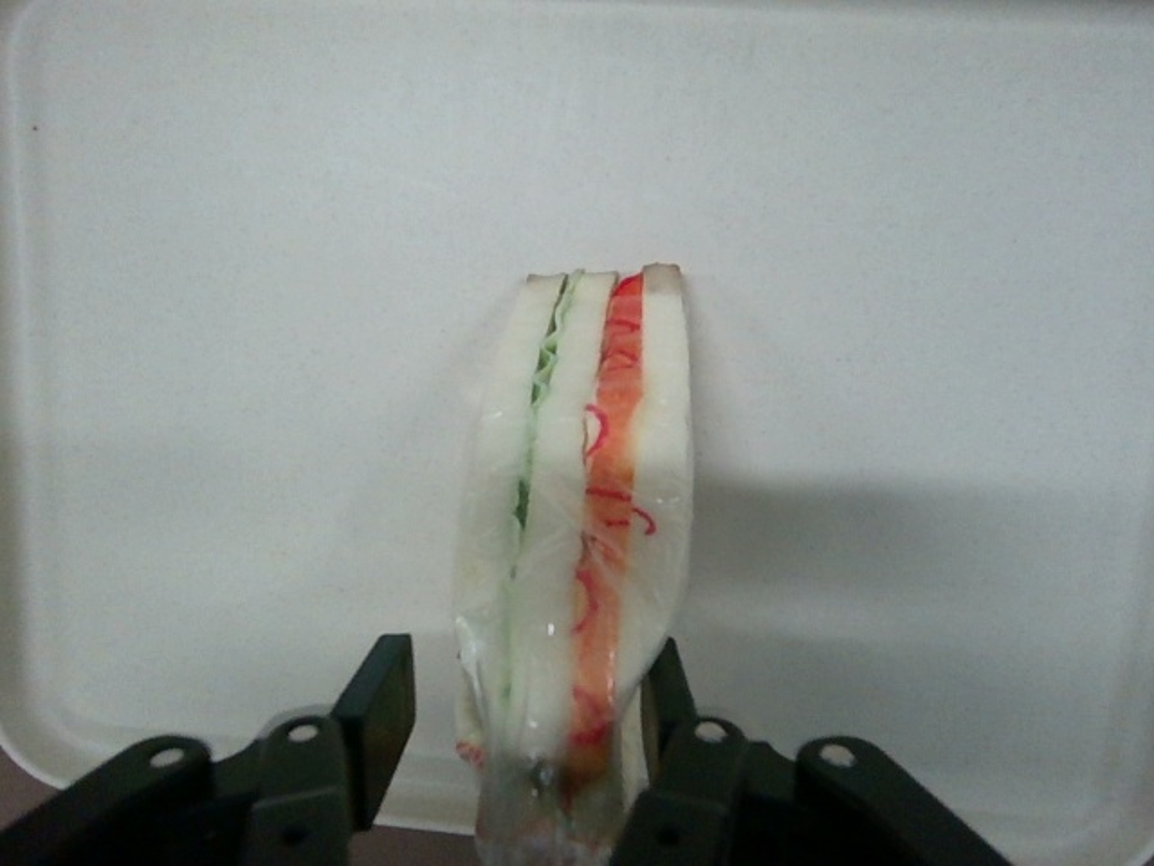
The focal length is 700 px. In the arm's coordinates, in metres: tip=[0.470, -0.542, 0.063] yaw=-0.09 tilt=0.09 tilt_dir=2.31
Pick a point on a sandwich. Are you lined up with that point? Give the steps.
Sandwich: at (577, 542)
Where the gripper would land: (530, 666)
Error right in the image ≈ 0.013 m
Error up in the image ≈ 0.035 m
Image right, in the arm's axes = (cos(yaw), sin(yaw)) = (cos(-0.09), sin(-0.09)) = (0.996, -0.090)
Image up, in the arm's axes = (-sin(yaw), cos(yaw)) = (0.090, 0.996)
Move = error right · image right + error up · image up = 0.013 · (0.996, -0.090) + 0.035 · (0.090, 0.996) = (0.016, 0.034) m
New position = tip + move = (0.470, -0.542) + (0.016, 0.034) = (0.486, -0.508) m
Length of the move = √(0.016² + 0.034²) = 0.038 m
Lined up (within 0.02 m)? 0.038 ≥ 0.02, so no
